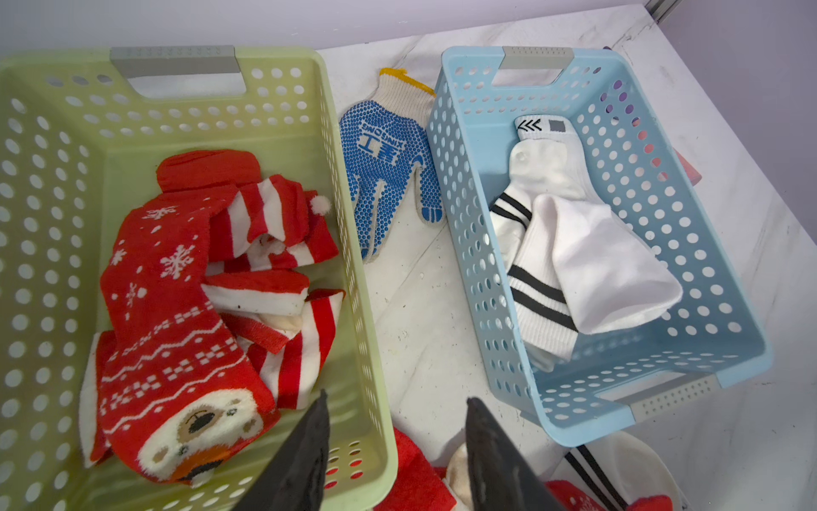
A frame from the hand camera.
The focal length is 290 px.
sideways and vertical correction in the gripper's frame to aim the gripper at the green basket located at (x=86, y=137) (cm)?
The in-plane displacement from the gripper axis to the green basket located at (x=86, y=137) amounts to 26.1 centimeters to the left and 6.0 centimeters up.
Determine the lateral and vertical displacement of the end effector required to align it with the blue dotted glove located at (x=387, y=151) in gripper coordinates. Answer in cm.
Aligning the claw with the blue dotted glove located at (x=387, y=151) in gripper coordinates takes 1.5 centimeters to the left and 3.9 centimeters up.
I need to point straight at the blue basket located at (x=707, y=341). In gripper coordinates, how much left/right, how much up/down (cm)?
The in-plane displacement from the gripper axis to the blue basket located at (x=707, y=341) amounts to 27.3 centimeters to the right and 9.4 centimeters down.
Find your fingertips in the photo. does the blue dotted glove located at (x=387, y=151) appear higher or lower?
The blue dotted glove located at (x=387, y=151) is higher in the photo.
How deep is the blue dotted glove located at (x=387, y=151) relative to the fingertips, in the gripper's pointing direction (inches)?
About 10.0 inches, forward only.
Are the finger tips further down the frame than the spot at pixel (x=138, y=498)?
No.
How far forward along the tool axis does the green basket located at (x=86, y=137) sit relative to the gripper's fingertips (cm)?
Roughly 18.9 centimeters ahead of the tips.
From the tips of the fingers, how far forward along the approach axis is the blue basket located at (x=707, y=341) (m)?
The blue basket located at (x=707, y=341): 0.131 meters.
